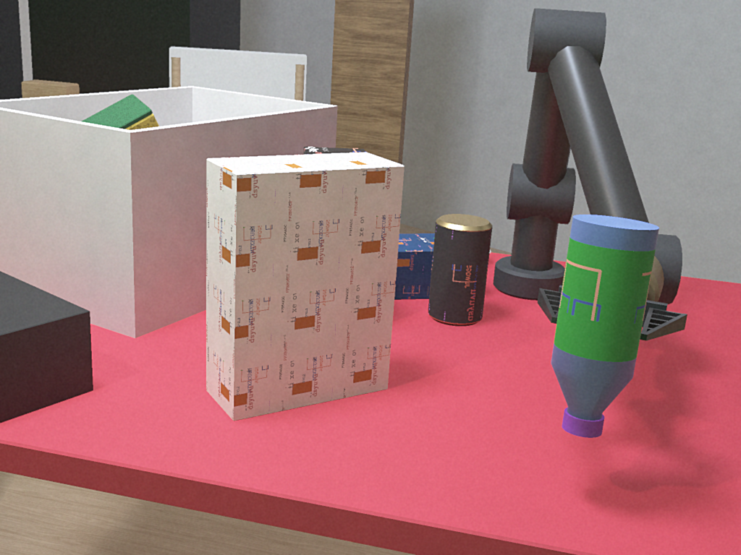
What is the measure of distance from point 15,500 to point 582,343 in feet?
4.915

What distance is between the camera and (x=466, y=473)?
686 mm

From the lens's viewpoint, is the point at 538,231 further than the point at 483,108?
No

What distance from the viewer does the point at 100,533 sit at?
1.658 metres

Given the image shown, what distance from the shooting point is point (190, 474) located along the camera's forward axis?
660 mm

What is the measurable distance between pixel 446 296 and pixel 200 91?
1.724 feet

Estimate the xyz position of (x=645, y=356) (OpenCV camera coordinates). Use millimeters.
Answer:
(307, 88, 948)

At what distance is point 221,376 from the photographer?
2.492 feet

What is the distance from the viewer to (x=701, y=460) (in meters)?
0.731

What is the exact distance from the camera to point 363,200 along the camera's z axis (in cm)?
74.7

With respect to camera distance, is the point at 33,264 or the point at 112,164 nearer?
the point at 112,164

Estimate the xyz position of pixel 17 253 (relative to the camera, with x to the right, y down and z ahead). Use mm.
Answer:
(-405, -28, 975)

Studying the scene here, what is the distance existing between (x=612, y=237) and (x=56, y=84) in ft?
6.807

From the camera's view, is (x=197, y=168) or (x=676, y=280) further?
(x=197, y=168)

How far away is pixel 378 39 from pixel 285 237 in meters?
1.862

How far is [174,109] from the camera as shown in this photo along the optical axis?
1241 mm

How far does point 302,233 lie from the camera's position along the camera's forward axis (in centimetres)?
72.5
